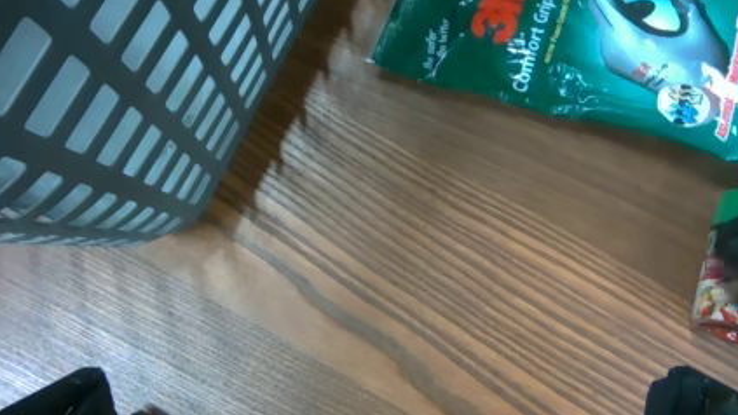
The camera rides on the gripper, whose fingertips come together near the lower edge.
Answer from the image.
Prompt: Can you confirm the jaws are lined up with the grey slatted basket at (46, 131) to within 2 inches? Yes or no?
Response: No.

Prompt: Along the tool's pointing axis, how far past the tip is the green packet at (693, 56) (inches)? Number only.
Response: 11.8

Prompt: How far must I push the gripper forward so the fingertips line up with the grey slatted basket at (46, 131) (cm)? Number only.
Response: 9.9

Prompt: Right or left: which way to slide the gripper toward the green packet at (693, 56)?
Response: right

